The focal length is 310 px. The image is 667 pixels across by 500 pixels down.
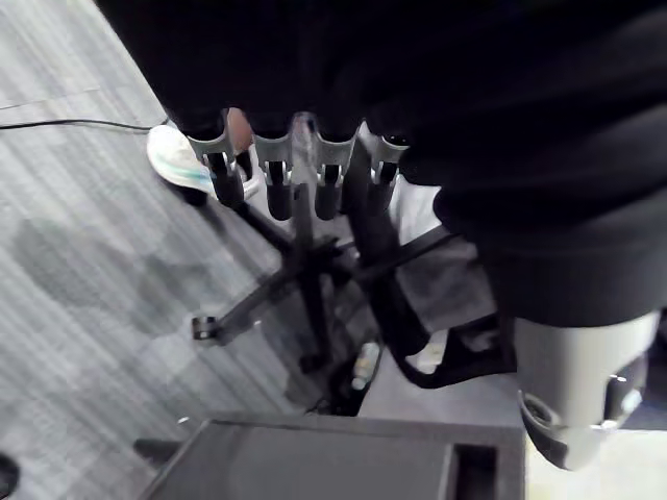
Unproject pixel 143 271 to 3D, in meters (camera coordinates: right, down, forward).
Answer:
(-0.407, 0.022, 0.648)

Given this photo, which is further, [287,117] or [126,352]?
[126,352]

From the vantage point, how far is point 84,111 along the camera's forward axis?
0.601 m

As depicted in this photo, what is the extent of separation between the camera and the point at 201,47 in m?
0.055

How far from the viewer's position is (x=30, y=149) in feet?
1.805

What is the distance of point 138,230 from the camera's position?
64.5cm

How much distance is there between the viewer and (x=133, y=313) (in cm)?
63.3

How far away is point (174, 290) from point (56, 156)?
0.318 metres

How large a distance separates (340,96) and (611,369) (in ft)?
0.326

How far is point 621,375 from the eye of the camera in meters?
0.087

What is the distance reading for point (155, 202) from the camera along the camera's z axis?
66.6 cm

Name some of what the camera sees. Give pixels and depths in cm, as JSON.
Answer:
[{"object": "floor", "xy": [95, 271], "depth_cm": 59.9}]

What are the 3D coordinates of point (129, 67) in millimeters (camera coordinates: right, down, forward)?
(-440, -403, 653)

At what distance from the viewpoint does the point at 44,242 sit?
21.94 inches

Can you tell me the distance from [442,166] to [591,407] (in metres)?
0.090

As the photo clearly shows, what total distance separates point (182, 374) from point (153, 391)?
59 mm

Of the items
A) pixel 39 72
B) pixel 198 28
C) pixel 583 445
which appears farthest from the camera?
pixel 39 72
